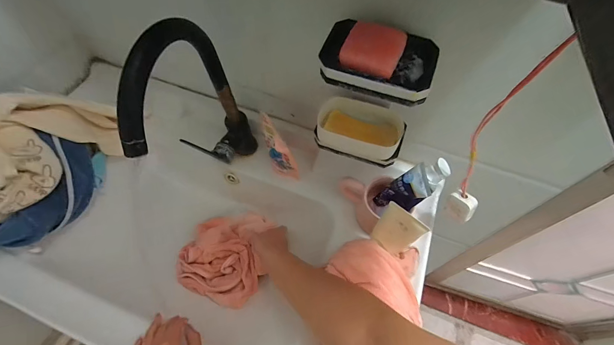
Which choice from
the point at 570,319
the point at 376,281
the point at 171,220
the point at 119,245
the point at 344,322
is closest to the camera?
the point at 344,322

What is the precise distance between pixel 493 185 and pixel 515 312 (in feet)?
2.724

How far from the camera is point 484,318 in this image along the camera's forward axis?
112.7 cm

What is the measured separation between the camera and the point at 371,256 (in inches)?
17.20

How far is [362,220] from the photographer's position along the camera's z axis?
539 mm

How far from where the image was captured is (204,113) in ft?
2.147

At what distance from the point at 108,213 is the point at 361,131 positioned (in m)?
0.510

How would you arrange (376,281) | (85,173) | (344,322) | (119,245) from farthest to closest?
(119,245), (85,173), (376,281), (344,322)

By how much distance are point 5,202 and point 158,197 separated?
9.91 inches

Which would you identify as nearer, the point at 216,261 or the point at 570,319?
the point at 216,261

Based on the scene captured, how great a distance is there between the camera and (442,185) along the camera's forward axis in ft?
1.805

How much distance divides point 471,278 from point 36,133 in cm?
132.5

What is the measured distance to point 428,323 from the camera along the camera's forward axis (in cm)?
110.3

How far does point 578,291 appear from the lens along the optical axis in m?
0.831

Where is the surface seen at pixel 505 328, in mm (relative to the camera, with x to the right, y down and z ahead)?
(732, 575, 1105)

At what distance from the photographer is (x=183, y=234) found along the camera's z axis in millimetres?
666

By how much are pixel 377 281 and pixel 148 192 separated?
49.7 cm

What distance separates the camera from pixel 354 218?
0.548 m

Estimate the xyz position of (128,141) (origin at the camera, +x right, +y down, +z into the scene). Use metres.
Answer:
(-0.182, -0.031, 0.305)

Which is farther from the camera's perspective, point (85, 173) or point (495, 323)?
point (495, 323)

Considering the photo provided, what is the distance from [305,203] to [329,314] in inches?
10.41

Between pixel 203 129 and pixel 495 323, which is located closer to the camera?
pixel 203 129

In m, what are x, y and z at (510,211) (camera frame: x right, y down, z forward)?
(0.406, 0.078, 0.597)
